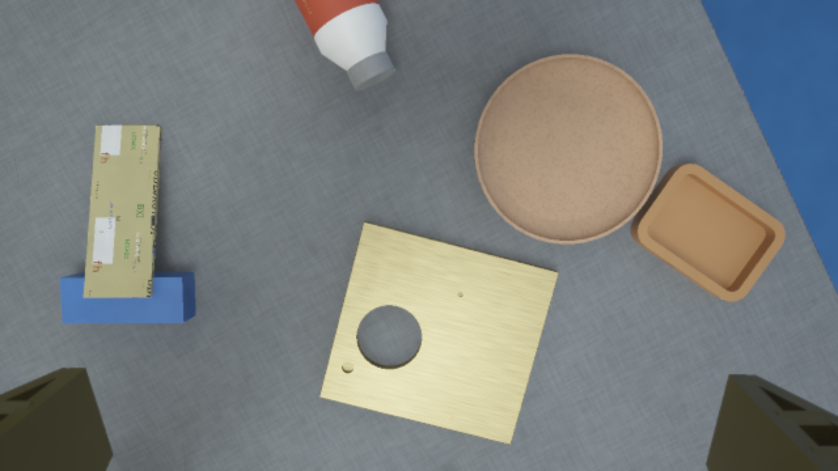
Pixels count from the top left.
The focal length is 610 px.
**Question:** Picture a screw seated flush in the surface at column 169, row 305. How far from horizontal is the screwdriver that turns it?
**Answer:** 90°

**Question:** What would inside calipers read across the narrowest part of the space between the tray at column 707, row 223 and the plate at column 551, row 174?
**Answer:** 5 mm

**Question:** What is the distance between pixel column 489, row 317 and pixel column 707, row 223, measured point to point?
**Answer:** 174 mm

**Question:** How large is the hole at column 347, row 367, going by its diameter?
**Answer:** 9 mm

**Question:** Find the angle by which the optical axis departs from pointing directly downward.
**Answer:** 5°

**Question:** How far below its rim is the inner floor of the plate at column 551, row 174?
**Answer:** 12 mm

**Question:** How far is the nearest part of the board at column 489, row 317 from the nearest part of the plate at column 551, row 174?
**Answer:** 20 mm

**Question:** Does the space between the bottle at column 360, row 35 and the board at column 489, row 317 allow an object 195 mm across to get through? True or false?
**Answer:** false

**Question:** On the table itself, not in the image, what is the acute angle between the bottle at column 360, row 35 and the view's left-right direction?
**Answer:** 63°

